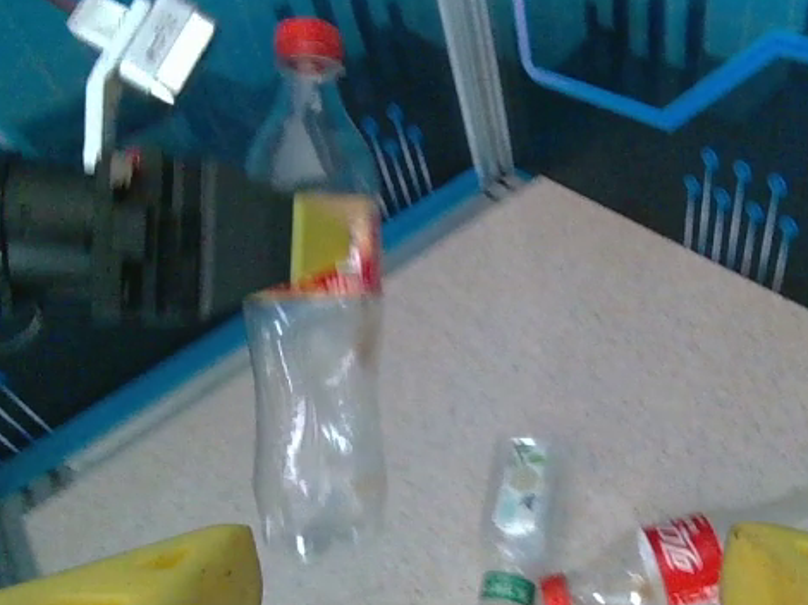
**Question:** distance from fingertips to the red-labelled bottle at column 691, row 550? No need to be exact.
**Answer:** Distance is 41 cm.

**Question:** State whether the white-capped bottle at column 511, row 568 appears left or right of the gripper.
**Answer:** Going by the photo, right.

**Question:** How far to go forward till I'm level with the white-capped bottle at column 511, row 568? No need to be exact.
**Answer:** About 29 cm, forward only.

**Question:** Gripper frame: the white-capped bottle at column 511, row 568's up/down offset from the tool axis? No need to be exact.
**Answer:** Just 31 cm down.

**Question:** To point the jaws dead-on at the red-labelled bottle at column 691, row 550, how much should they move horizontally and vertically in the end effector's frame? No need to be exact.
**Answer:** The gripper should go 14 cm right and 28 cm down.

